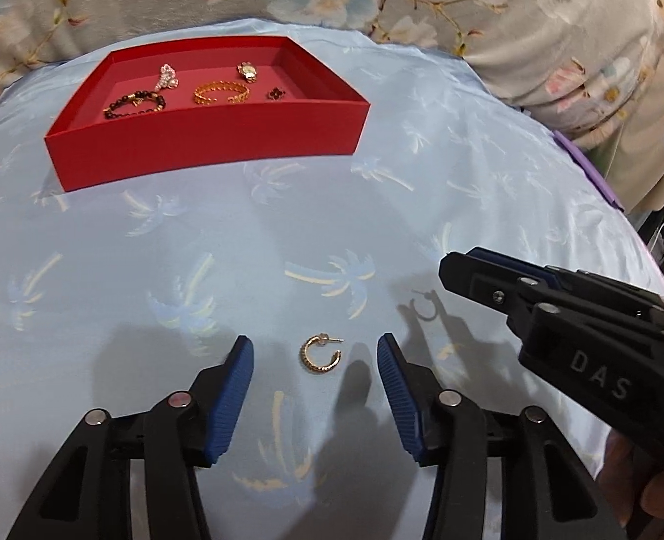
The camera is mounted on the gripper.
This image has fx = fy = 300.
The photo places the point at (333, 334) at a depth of 14.3 centimeters.
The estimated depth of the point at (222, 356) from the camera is 12.4 centimeters.
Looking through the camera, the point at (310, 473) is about 10.3 centimeters away.
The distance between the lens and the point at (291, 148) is 21.6 centimeters.
